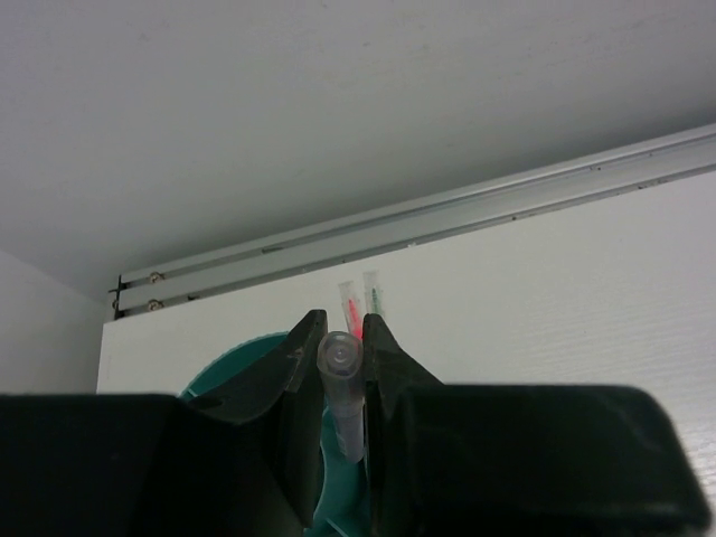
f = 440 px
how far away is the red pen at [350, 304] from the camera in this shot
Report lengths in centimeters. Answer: approximately 34.4 centimeters
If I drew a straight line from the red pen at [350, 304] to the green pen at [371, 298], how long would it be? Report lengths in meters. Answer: approximately 0.018 meters
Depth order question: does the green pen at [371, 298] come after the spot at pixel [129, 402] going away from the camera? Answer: yes
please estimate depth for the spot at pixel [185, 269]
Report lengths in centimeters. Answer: approximately 41.6 centimeters
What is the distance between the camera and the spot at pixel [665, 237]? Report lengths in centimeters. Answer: approximately 31.7 centimeters
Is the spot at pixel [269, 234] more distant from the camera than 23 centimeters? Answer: yes
